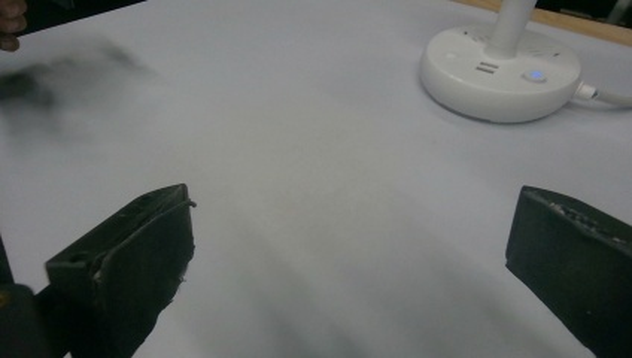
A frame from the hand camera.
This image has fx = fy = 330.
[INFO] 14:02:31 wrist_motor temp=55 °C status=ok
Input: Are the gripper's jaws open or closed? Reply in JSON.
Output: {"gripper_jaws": "open"}
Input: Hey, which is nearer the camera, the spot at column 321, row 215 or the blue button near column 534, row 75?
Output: spot at column 321, row 215
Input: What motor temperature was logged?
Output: The logged wrist motor temperature was 55 °C.
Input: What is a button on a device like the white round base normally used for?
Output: Turning the device on or off
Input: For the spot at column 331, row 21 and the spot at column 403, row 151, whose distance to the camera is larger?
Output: spot at column 331, row 21
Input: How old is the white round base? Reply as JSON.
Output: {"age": null, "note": "can't tell from the photo"}
